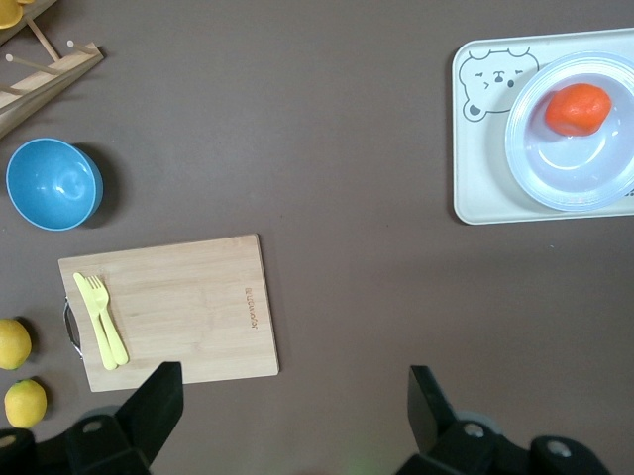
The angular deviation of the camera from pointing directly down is 9°.
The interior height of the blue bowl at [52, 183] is 0.042 metres.
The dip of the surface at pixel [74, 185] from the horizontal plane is 4°.
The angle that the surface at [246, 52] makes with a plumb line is 90°.
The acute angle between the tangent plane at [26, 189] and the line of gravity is 35°.
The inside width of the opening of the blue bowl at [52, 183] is 0.126 metres.
